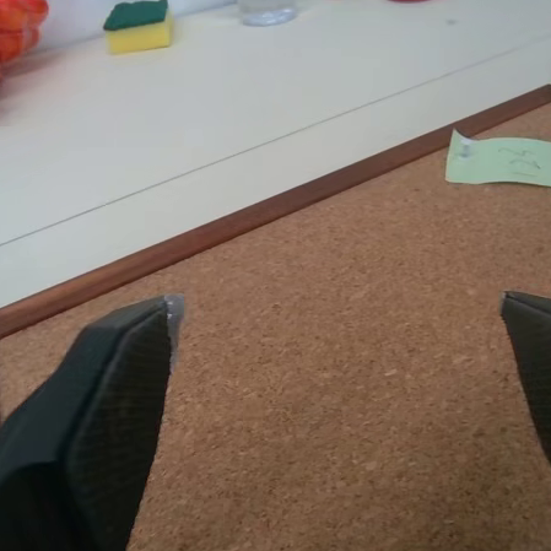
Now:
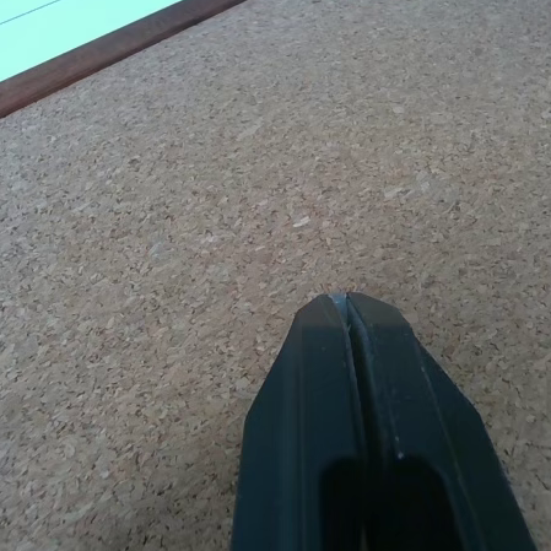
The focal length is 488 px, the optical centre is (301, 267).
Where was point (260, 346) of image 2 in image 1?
[354, 460]
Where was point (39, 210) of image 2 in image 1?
[211, 334]
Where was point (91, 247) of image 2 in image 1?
[244, 367]
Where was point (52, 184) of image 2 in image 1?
[220, 315]
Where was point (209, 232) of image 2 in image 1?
[325, 370]
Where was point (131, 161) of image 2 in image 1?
[274, 306]
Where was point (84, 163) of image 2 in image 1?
[242, 303]
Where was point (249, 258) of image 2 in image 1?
[352, 393]
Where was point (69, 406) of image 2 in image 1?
[225, 479]
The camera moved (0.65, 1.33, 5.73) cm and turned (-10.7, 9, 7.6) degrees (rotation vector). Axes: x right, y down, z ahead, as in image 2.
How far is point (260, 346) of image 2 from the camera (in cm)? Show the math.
Same point in image 1: (354, 460)
Lens distortion: small
Corrected for the turn = (354, 460) rotated by (10.7, -9, -7.6) degrees = (294, 357)
Disparity in x = 294 - 260 = 34 px
Pixels from centre = 294 - 301 = -7 px
Depth = (focal length × move right - pixels from centre × move ahead) / disparity = (488 × 0.65 - (-7) × 5.73) / 34 = (317.2 - (-40.11)) / 34 = 357.31 / 34 = 10.5 cm
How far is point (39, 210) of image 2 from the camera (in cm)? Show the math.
Same point in image 1: (211, 334)
Lens distortion: small
Corrected for the turn = (211, 334) rotated by (10.7, -9, -7.6) degrees = (134, 260)
Disparity in x = 134 - 39 = 95 px
Pixels from centre = 134 - 301 = -167 px
Depth = (focal length × move right - pixels from centre × move ahead) / disparity = (488 × 0.65 - (-167) × 5.73) / 95 = (317.2 - (-956.91)) / 95 = 1274.11 / 95 = 13.4 cm
